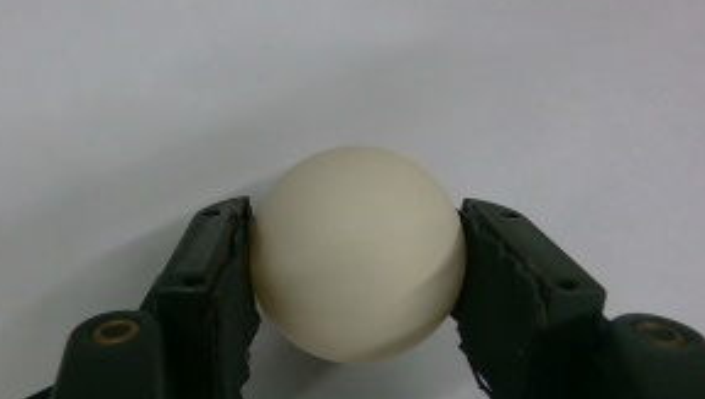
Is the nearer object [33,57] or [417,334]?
[417,334]

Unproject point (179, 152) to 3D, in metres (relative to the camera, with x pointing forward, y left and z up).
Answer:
(0.138, 0.046, 0.012)

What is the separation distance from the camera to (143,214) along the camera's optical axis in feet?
0.427

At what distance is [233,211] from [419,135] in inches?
2.70

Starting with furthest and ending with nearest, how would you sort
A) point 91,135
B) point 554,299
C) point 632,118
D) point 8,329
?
1. point 632,118
2. point 91,135
3. point 8,329
4. point 554,299

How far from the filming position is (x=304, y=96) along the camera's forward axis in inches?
5.90

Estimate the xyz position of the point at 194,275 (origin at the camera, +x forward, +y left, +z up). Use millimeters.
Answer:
(75, 23, -11)

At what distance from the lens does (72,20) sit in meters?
0.148

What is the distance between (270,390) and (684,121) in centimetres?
14.2

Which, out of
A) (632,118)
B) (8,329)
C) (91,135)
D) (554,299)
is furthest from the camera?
(632,118)

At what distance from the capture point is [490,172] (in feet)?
0.490

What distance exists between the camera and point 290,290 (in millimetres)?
85

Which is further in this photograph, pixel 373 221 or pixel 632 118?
pixel 632 118

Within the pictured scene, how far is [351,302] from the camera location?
3.21 inches

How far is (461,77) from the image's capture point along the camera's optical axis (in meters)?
0.160

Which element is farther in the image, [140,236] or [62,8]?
[62,8]

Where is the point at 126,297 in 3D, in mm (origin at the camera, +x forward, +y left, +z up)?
(122, 54, -23)

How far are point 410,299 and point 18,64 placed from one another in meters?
0.128

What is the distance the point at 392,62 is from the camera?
15.8 cm

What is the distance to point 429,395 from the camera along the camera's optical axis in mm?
124

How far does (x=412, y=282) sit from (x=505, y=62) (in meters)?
0.105
